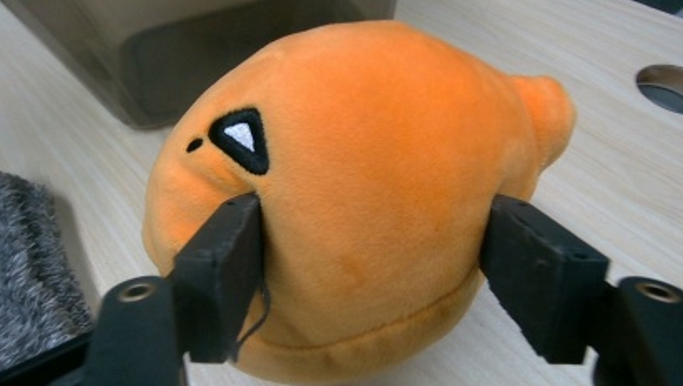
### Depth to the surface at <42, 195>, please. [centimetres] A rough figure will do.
Around 19 centimetres

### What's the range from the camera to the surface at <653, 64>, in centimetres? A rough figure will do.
Around 25 centimetres

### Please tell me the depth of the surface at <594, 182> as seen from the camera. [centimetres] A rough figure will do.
Around 20 centimetres

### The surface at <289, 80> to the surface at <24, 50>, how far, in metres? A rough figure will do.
Around 0.34 metres

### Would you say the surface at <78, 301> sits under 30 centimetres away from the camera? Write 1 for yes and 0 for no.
1

